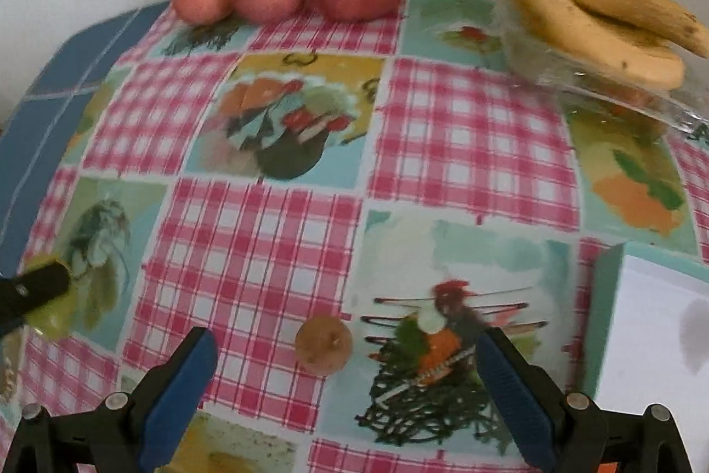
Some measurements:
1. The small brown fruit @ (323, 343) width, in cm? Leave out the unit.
2.5
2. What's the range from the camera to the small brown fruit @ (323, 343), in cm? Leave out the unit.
13.9
